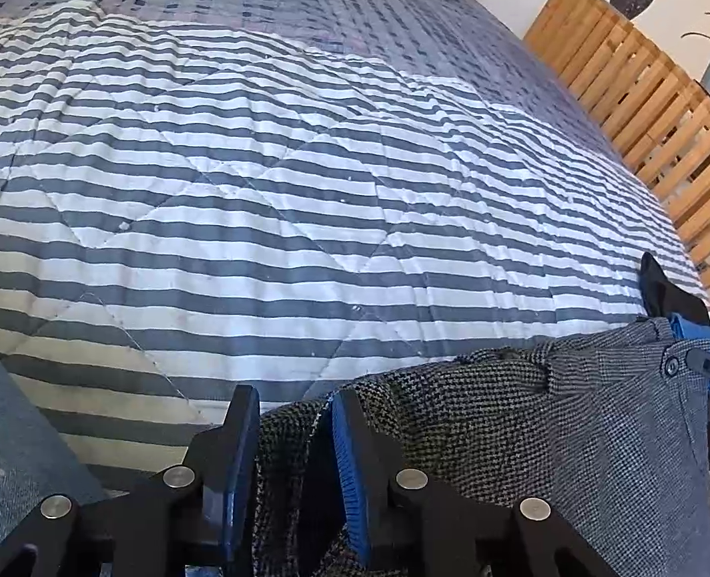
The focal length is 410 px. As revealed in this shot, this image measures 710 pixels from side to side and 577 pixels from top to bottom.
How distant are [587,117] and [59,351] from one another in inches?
40.99

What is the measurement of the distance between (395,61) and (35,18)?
426 millimetres

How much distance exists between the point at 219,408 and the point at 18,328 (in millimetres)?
106

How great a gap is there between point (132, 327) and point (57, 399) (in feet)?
0.17

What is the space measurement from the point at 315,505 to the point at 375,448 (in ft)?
0.17

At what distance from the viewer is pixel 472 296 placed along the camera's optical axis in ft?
0.85

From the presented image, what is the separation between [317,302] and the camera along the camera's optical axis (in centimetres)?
21.6

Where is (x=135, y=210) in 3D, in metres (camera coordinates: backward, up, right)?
(-0.202, 0.044, -0.121)

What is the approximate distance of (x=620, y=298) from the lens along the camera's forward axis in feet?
1.13

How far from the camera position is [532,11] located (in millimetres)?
1201

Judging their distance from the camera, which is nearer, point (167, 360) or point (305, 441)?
point (305, 441)

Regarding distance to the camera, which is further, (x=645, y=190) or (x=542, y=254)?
(x=645, y=190)

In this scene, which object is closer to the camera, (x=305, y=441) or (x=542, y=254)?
(x=305, y=441)

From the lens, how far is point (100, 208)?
0.19 m

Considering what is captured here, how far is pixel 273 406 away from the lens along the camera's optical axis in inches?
7.08

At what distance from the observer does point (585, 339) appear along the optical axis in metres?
0.27

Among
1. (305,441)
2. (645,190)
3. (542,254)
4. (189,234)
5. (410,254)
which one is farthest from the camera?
(645,190)

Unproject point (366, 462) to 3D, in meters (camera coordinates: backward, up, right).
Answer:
(-0.083, -0.037, 0.003)

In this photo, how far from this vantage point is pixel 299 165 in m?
0.27

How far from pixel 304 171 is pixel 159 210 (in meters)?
0.10

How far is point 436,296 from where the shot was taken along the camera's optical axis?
0.812 feet

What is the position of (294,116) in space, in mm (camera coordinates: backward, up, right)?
(-288, 130, -43)

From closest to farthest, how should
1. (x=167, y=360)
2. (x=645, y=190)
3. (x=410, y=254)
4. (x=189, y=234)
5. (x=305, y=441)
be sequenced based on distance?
(x=305, y=441) → (x=167, y=360) → (x=189, y=234) → (x=410, y=254) → (x=645, y=190)
